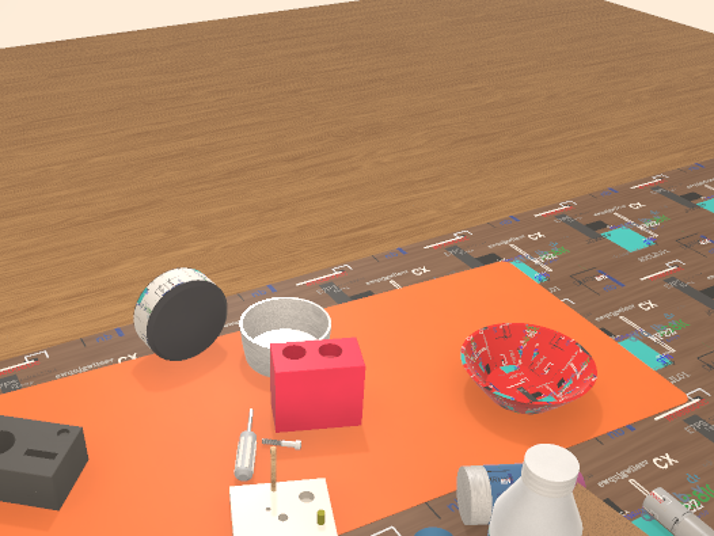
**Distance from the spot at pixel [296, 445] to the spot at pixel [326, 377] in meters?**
Approx. 0.062 m

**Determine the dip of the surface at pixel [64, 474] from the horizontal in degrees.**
Approx. 90 deg

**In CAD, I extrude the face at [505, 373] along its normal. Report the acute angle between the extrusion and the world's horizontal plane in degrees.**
Approx. 89 deg

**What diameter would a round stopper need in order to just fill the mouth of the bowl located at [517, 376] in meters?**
Approx. 0.112 m

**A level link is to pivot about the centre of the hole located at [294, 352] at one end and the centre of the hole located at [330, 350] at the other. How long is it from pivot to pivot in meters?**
Approx. 0.030 m

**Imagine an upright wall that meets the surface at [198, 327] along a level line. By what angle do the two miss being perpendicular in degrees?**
Approx. 90 deg

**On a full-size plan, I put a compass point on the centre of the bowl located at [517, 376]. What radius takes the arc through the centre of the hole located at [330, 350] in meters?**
Approx. 0.181 m

